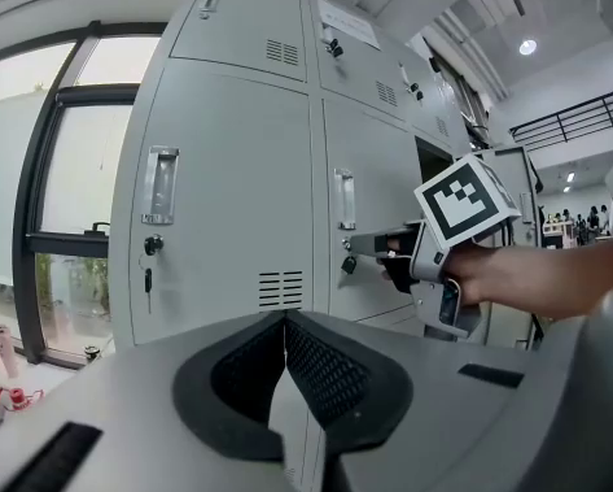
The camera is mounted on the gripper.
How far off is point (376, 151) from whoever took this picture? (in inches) 14.7 inches
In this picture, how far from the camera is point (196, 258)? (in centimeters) 23.3 centimeters
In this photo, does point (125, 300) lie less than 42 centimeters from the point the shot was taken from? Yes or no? Yes
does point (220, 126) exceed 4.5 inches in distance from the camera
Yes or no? Yes
